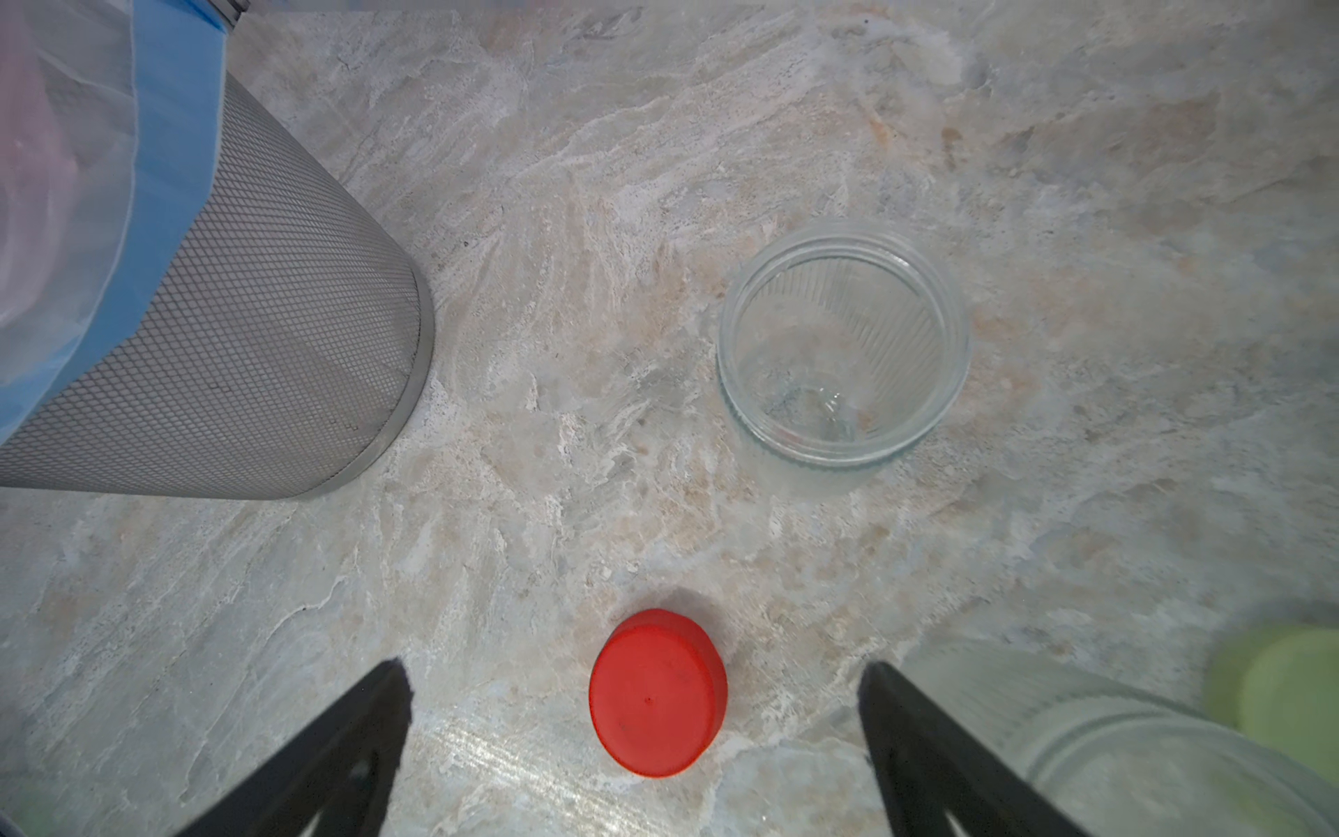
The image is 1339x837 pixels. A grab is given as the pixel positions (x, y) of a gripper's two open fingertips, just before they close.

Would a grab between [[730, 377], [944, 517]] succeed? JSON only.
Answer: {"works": false, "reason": "finger_hits_object"}

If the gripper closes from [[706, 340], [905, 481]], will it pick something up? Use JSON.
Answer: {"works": true}

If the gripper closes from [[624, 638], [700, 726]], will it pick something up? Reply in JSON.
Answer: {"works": false, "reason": "too_narrow"}

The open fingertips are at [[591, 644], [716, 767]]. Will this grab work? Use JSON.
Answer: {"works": true}

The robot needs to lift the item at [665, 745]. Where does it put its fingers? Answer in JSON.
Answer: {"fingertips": [[603, 615], [725, 754]]}

